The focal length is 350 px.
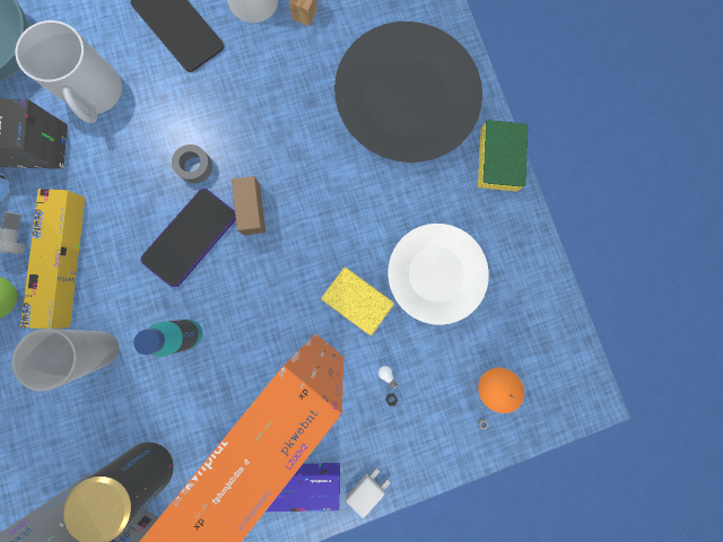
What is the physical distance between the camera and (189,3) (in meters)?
0.566

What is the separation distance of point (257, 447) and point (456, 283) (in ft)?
1.269

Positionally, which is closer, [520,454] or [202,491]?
[202,491]

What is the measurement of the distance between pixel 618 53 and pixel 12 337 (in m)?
2.152

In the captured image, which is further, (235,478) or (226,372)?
(226,372)

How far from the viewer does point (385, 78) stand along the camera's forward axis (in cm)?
57.4

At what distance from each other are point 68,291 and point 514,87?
5.378 feet

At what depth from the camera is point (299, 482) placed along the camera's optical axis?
0.478m

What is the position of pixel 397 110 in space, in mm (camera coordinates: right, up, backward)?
(58, 261, -569)

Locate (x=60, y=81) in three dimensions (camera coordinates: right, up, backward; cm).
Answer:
(-40.5, 25.5, -47.3)

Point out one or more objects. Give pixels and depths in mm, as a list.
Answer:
- cup (55,356): 471 mm
- plate (408,92): 573 mm
- sponge (503,156): 545 mm

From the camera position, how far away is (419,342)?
540 mm

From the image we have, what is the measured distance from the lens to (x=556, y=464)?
133.1cm

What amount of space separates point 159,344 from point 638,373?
166.9cm

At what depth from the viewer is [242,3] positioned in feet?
1.773

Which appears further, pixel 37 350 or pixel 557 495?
pixel 557 495

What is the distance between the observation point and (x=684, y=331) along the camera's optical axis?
1.402 m

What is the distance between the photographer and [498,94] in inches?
23.01
